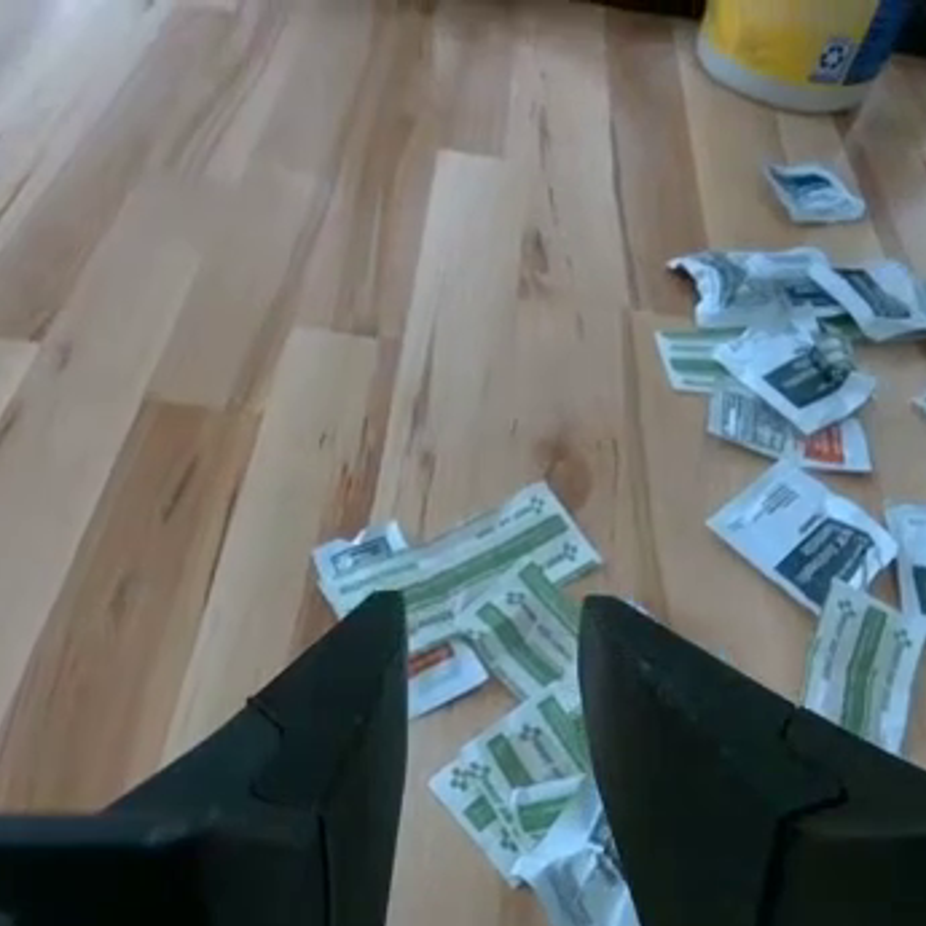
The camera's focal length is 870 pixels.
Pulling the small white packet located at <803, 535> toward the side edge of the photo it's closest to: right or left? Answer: Right
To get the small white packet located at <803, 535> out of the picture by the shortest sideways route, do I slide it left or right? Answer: Right
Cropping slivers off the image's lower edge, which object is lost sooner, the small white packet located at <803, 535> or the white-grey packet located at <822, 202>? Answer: The small white packet
